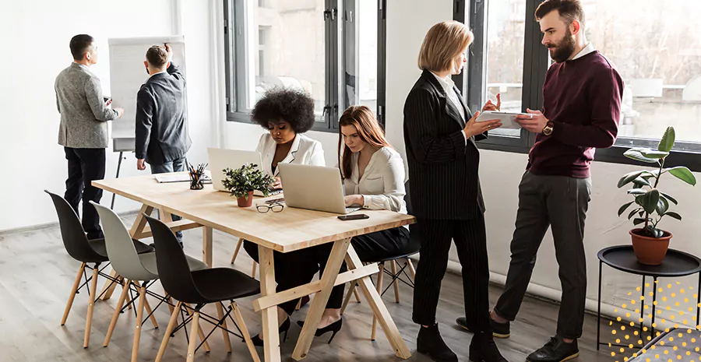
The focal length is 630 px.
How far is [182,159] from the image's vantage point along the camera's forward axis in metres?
5.11

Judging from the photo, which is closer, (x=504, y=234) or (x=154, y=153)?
(x=504, y=234)

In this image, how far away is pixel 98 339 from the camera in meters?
3.33

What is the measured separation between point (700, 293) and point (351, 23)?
10.7ft

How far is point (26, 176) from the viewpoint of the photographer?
18.6 feet

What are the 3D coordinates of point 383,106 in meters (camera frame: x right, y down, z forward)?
(0.26, -0.58, 4.89)

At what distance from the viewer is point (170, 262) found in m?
2.59

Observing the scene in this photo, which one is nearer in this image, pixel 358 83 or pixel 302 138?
pixel 302 138

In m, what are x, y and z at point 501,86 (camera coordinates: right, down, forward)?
(0.99, -0.62, 4.14)

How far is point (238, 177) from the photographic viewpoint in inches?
125

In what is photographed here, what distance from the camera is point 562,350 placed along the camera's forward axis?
302 centimetres

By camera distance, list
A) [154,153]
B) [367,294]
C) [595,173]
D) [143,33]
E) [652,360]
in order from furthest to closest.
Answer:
[143,33]
[154,153]
[595,173]
[367,294]
[652,360]

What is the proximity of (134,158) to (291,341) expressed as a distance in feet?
12.0

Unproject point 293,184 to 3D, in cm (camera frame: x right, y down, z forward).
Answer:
(-28, 2, 305)

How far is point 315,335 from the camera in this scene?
3.32 meters

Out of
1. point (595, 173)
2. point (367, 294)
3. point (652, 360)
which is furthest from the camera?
point (595, 173)

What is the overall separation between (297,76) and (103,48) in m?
1.86

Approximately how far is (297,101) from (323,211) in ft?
3.35

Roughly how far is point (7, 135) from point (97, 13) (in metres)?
1.38

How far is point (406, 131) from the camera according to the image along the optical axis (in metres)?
2.96

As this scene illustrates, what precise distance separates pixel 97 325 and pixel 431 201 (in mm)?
2003

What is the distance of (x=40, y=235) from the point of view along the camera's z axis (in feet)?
18.1
